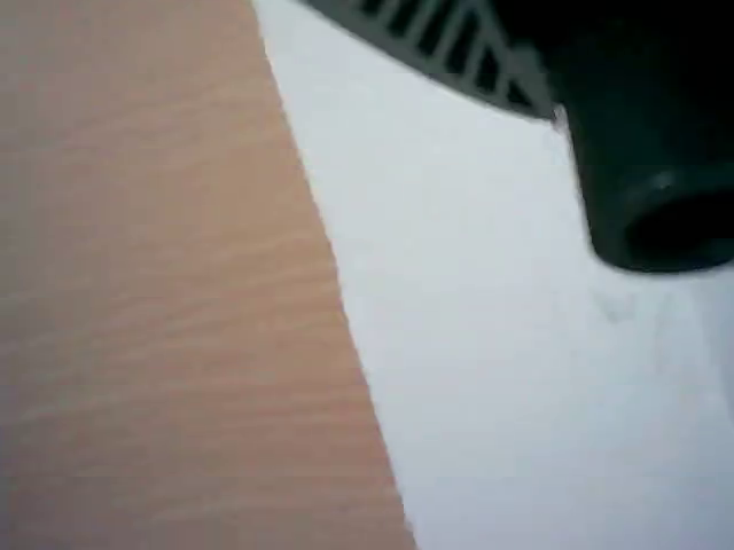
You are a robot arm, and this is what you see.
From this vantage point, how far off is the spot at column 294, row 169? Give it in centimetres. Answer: 29.3
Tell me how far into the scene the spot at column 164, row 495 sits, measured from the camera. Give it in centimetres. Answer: 26.8
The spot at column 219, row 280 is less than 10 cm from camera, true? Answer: No.
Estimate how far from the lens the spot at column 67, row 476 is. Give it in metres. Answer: 0.267
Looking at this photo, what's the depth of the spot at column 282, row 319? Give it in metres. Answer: 0.283
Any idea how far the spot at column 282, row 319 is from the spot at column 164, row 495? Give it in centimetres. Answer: 10.8
